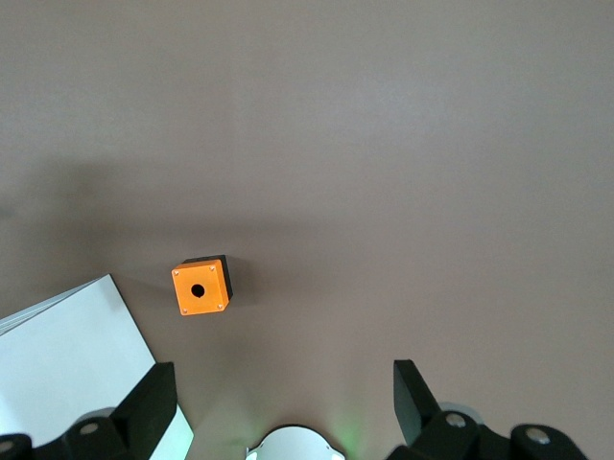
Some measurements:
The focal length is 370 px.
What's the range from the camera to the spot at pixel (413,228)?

0.614 metres

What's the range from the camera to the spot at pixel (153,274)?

0.649 metres

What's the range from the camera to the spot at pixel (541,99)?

0.563 metres

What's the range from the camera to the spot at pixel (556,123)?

0.570 metres

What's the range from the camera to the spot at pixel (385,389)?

0.679 metres

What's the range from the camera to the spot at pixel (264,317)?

0.659 metres

